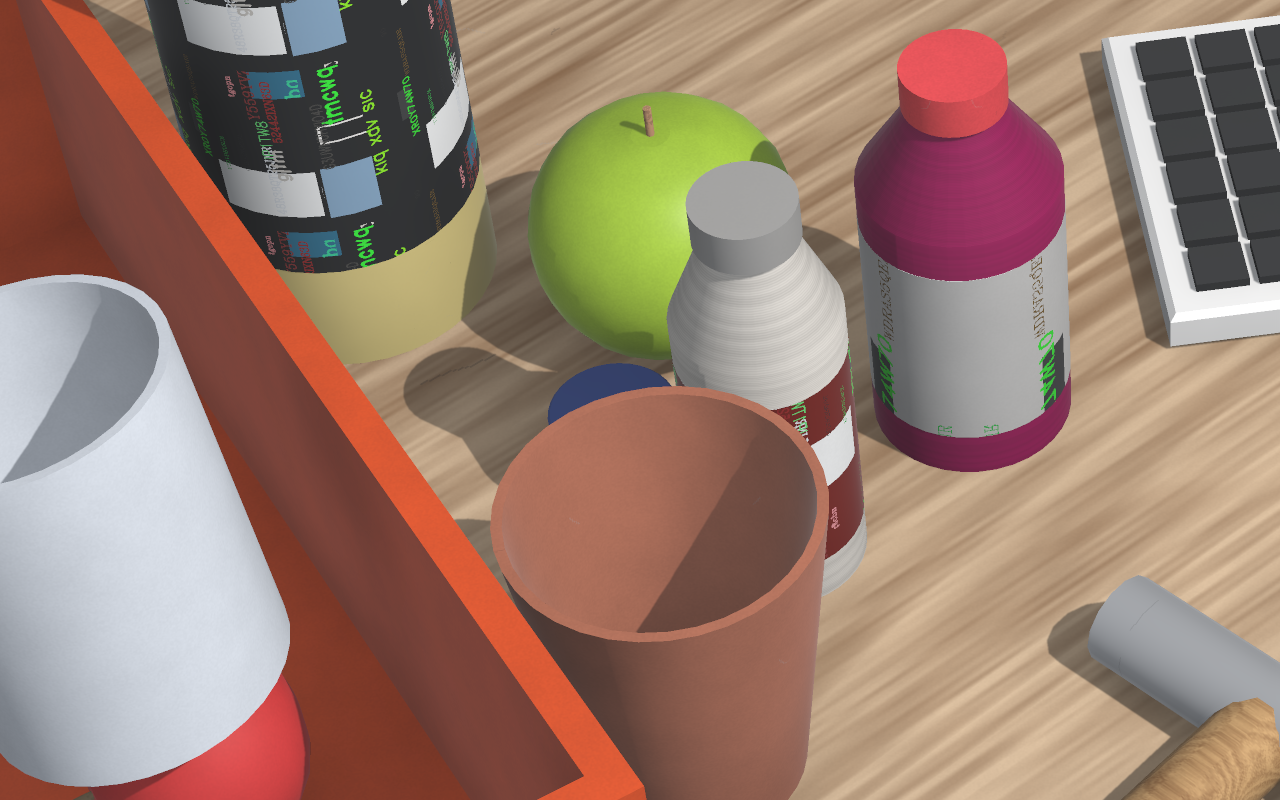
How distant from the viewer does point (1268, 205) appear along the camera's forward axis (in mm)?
1109

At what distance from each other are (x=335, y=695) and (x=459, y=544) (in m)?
0.14

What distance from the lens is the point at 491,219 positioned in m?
1.15

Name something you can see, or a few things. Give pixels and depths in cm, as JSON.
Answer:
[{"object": "bottle", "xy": [964, 263], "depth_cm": 100.8}]

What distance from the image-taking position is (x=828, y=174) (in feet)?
3.82

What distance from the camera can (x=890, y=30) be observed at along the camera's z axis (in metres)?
1.21

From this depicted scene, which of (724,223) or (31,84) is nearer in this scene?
(724,223)

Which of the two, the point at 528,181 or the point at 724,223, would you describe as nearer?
the point at 724,223

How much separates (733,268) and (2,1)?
28.4 centimetres

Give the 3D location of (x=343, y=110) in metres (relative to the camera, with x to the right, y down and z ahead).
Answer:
(-0.086, -0.084, 1.056)

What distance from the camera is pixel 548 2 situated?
123.7 cm

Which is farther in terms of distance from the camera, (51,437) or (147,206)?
(147,206)

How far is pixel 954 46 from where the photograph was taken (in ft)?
3.28

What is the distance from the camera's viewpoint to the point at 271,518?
1084 millimetres

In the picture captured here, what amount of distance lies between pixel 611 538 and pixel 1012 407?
13.6 centimetres

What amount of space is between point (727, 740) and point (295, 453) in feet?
0.51

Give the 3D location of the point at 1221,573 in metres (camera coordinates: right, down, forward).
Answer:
(0.165, 0.049, 1.034)

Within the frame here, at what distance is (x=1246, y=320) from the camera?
108.8cm
